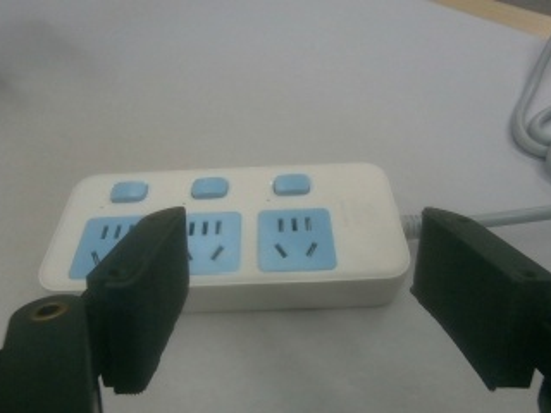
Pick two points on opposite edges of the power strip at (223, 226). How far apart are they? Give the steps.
Real span ≈ 7.3 cm
Edge pixels: (221, 169), (226, 310)
Span in the image = sqrt((226 - 221)^2 + (310 - 169)^2) = 141 px
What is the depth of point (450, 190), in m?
0.226
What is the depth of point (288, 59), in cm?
32.2
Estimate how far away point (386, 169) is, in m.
0.239
